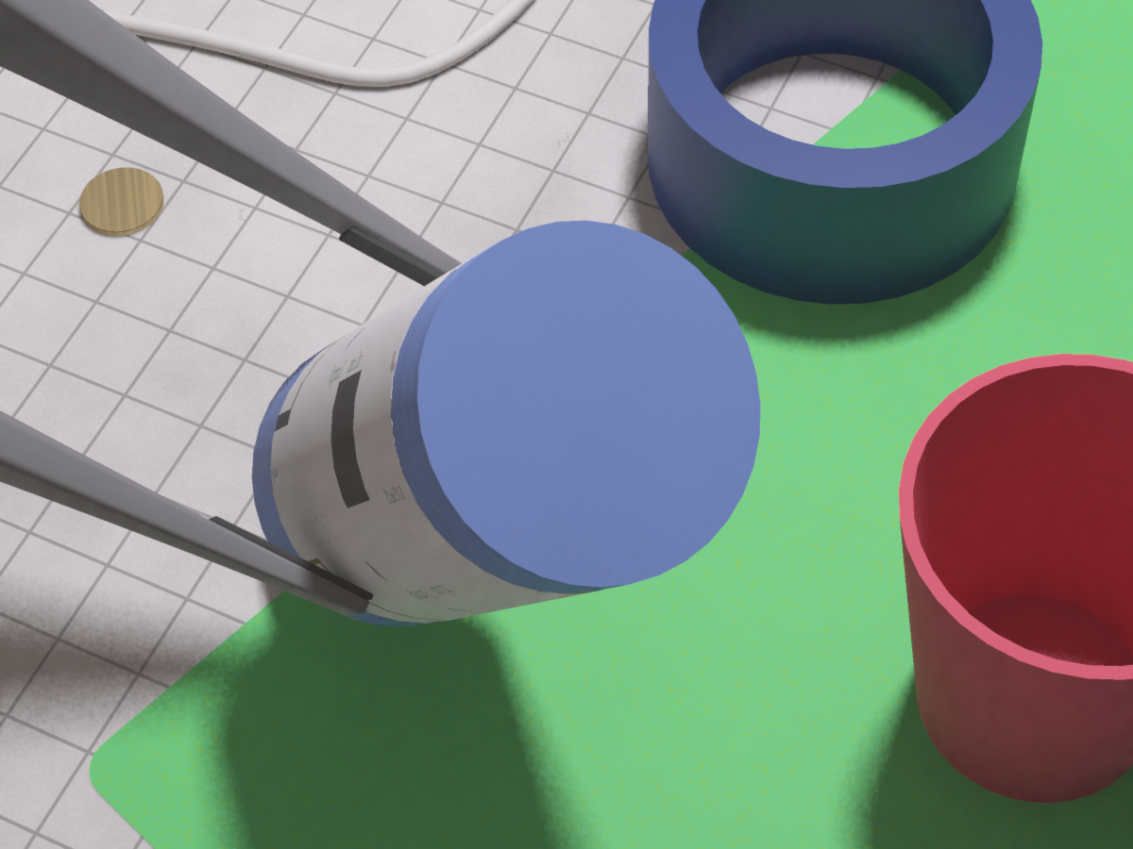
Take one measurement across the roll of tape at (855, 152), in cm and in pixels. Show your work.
Actual size ≈ 9.8 cm
Edges: (648, 152), (1023, 152)
Size in pixels = 1023 − 648 = 375 px
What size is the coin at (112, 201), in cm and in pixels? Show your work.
Actual size ≈ 2.3 cm
Edges: (79, 201), (163, 201)
Size in pixels = 163 − 79 = 84 px
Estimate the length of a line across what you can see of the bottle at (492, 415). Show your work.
Actual size ≈ 6.5 cm
Edges: (417, 291), (599, 589)
Size in pixels = √((599 − 417)² + (589 − 291)²) = 349 px
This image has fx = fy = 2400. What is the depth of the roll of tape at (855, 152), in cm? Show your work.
Depth = focal length × actual size ÷ size in pixels = 2400 × 9.8 ÷ 375 = 62.7 cm
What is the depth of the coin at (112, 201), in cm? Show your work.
Depth = focal length × actual size ÷ size in pixels = 2400 × 2.3 ÷ 84 = 65.7 cm
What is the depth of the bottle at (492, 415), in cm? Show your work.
Depth = focal length × actual size ÷ size in pixels = 2400 × 6.5 ÷ 349 = 44.7 cm
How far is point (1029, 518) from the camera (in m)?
0.55
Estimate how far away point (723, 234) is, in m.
0.62
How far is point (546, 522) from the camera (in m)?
0.42
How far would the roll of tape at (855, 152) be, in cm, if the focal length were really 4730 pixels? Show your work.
Depth = focal length × actual size ÷ size in pixels = 4730 × 9.8 ÷ 375 = 123.6 cm
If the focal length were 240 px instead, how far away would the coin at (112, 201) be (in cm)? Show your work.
Depth = focal length × actual size ÷ size in pixels = 240 × 2.3 ÷ 84 = 6.6 cm
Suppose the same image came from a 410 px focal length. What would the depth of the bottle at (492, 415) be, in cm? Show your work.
Depth = focal length × actual size ÷ size in pixels = 410 × 6.5 ÷ 349 = 7.6 cm
